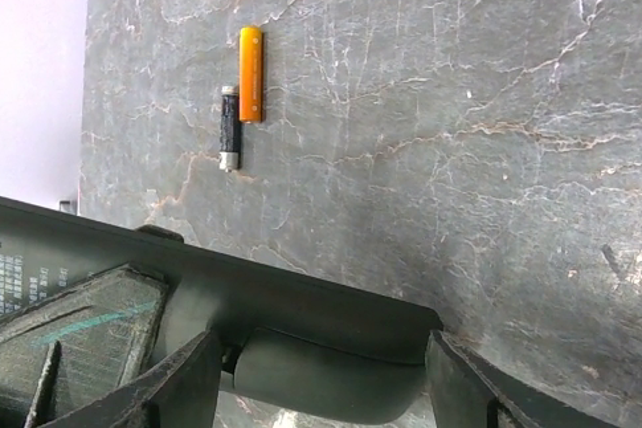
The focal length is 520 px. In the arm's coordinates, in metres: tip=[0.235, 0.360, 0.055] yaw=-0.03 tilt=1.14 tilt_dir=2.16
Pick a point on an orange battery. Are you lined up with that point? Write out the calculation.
Orange battery: at (250, 44)
Going straight down, the gripper lands at: (322, 343)
Gap right in the image ≈ -0.098 m
Gap up in the image ≈ 0.125 m
Image right, in the arm's axes = (cos(yaw), sin(yaw)) = (cos(-0.03), sin(-0.03)) = (1.000, -0.030)
Image up, in the arm's axes = (-sin(yaw), cos(yaw)) = (0.030, 1.000)
Move = gap right × image right + gap up × image up = -0.098 × (1.000, -0.030) + 0.125 × (0.030, 1.000) = (-0.094, 0.128) m
New position = tip + move = (0.235, 0.360) + (-0.094, 0.128) = (0.141, 0.488) m
Distance to move = √((-0.094)² + 0.128²) = 0.159 m
Lined up (within 0.02 m)? 0.159 ≥ 0.02, so no
